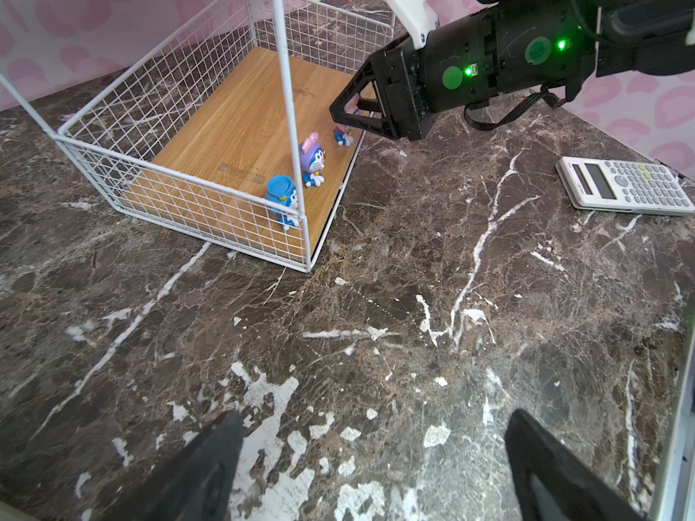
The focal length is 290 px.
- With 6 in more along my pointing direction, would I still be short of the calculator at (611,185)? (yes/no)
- Yes.
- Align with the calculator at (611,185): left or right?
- Right.
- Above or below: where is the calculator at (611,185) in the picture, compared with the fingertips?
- Above.
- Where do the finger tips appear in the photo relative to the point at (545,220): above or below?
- Below.
